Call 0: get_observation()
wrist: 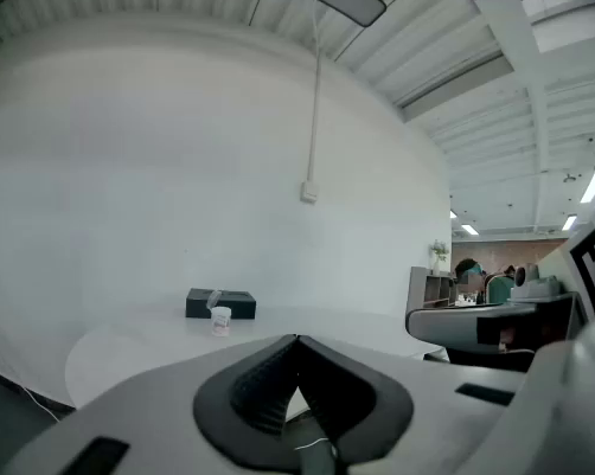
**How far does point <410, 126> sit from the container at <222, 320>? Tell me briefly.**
Looks like 228.6 cm.

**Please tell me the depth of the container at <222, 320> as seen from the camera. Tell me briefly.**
Maybe 42.1 cm.

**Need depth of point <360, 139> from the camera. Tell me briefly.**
The camera is 113.7 cm from point <360, 139>.

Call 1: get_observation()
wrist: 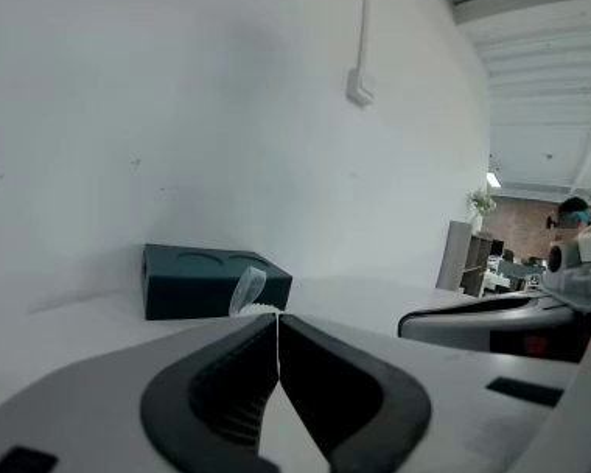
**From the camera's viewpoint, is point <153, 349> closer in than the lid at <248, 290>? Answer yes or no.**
yes

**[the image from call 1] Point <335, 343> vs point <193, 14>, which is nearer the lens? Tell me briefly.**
Point <335, 343> is the nearer one.

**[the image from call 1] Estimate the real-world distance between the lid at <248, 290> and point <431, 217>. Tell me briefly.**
I get 113.3 cm.

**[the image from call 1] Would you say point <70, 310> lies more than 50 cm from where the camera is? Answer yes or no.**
no

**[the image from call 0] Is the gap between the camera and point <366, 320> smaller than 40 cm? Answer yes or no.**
no

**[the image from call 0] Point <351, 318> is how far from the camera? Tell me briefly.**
Depth: 75.6 cm.

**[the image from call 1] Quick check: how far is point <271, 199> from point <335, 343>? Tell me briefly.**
They're about 46.8 cm apart.

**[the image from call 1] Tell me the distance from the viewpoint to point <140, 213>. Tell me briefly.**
It's roughly 37.0 cm from the lens.

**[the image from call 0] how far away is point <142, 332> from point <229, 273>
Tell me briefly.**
They're about 39.4 cm apart.

